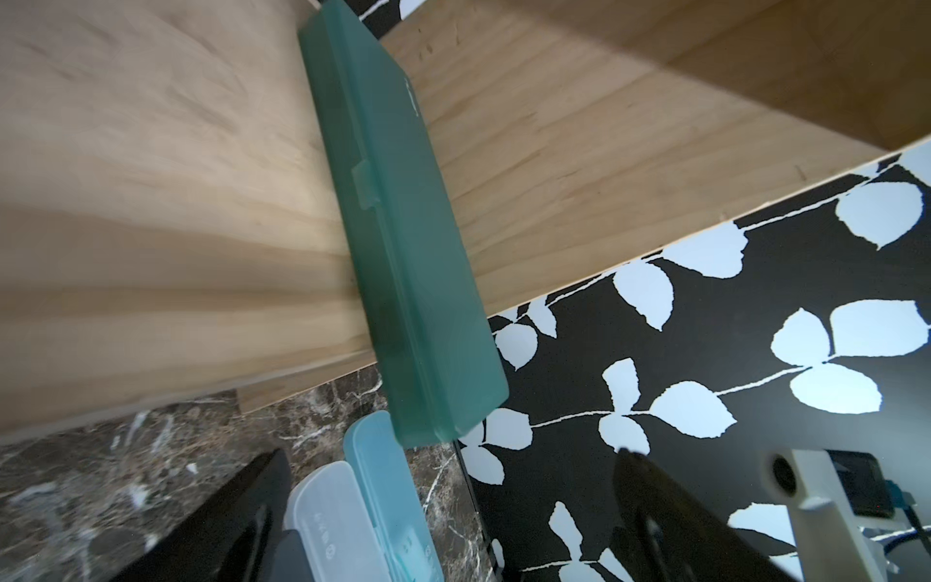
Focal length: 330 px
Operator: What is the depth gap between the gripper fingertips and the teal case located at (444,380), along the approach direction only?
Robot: Looks like 3 centimetres.
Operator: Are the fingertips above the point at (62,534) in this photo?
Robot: Yes.
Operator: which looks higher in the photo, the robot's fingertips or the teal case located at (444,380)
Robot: The teal case located at (444,380) is higher in the photo.
